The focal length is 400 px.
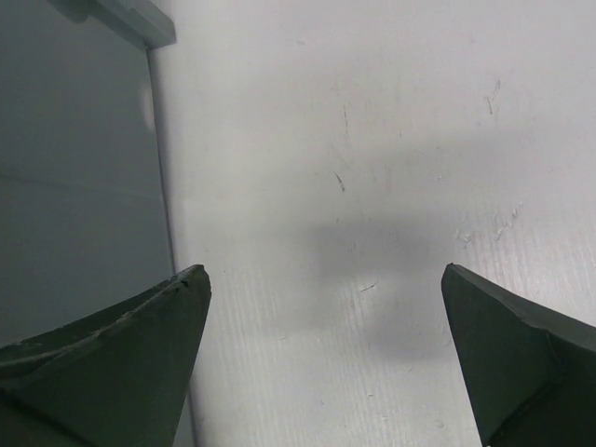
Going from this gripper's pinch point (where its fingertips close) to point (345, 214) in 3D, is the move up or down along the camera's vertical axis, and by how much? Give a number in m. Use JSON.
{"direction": "up", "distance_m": 0.025}

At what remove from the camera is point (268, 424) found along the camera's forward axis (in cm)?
25.9

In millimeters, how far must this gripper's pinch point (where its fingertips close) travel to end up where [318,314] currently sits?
112

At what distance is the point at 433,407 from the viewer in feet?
0.757

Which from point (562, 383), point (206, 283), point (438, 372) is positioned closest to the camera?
point (562, 383)

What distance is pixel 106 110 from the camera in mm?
235

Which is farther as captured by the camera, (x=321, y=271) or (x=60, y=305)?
(x=321, y=271)

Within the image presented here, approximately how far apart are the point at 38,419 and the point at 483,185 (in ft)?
0.751

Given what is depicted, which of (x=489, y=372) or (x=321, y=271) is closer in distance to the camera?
(x=489, y=372)

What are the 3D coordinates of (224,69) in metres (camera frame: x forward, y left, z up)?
(0.282, 0.050, 0.106)

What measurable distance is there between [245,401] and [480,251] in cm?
17.7

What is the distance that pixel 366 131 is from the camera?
25.2cm

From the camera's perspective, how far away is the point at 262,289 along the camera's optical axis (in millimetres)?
265

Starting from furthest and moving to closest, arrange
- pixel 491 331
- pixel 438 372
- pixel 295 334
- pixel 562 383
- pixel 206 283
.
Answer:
pixel 295 334
pixel 438 372
pixel 206 283
pixel 491 331
pixel 562 383

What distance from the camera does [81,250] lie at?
201 millimetres

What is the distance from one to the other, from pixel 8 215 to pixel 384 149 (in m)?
0.191

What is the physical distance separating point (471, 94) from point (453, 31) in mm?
42

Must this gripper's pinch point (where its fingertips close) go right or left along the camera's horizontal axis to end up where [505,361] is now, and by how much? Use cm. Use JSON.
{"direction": "right", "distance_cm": 4.0}

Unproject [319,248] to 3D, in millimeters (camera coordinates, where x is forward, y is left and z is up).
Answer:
(256, -14, -16)

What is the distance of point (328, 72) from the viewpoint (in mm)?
261

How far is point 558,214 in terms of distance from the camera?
21.7cm

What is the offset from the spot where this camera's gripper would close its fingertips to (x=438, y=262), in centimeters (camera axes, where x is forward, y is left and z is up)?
(8.6, -7.3, -0.4)

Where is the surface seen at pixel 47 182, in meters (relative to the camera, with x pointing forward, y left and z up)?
(0.188, 0.111, 0.018)

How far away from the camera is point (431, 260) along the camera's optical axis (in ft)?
0.774

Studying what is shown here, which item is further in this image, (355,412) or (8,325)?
(355,412)

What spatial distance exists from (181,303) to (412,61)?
0.672 feet

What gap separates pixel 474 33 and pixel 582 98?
0.074 m
